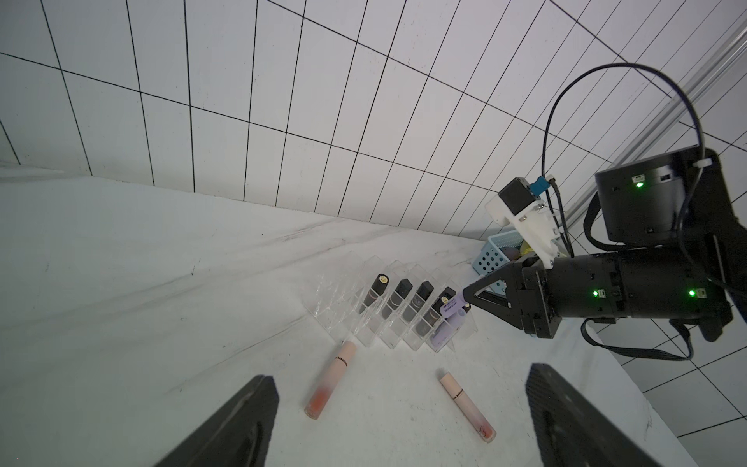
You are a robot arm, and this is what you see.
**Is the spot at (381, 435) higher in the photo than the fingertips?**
No.

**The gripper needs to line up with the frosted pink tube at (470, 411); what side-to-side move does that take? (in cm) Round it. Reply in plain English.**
Something like 12 cm right.

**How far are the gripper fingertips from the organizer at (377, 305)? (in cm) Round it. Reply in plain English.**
The organizer at (377, 305) is 31 cm away.

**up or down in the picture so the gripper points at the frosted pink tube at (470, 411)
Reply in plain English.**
Should be down.

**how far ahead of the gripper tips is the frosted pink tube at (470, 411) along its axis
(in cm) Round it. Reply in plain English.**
It's 16 cm.

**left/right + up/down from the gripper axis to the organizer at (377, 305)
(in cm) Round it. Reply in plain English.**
It's 1 cm left and 18 cm down in the gripper's frame.

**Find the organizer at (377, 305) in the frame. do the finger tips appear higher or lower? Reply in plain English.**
In the frame, the finger tips appear lower than the organizer at (377, 305).

